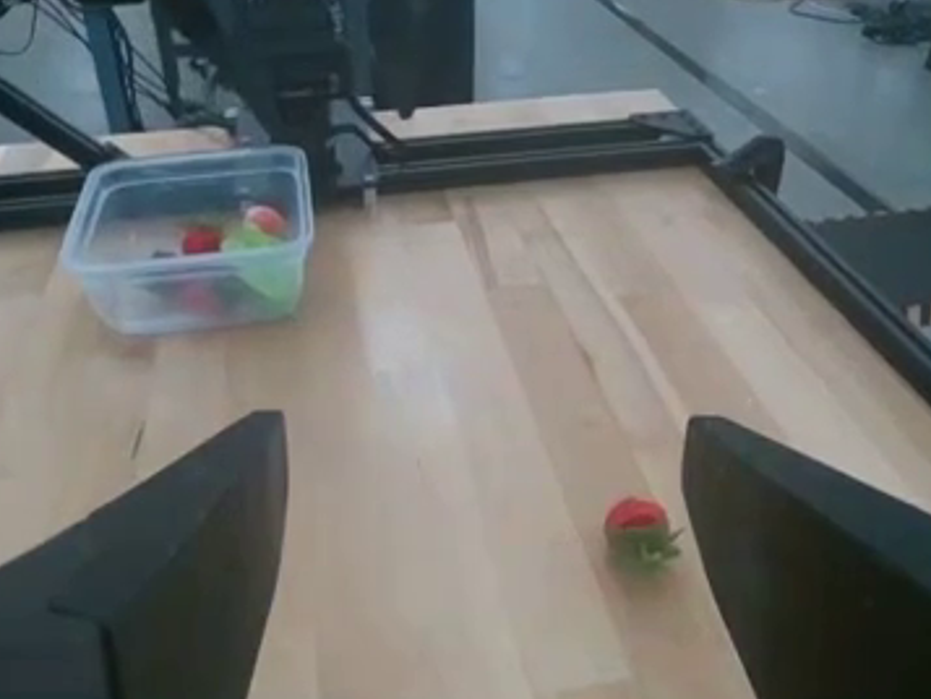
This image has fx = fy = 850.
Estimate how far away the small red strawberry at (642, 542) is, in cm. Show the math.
Physical span ~ 3.3 cm
Endpoints: (642, 499), (642, 567)
Span in pixels = 567 - 499 = 68 px
Distance from the camera = focal length * physical span / span in pixels = 850 * 3.3 / 68 = 41.2 cm
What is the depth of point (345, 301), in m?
0.64
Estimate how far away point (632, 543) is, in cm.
42.4
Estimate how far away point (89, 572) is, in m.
0.07
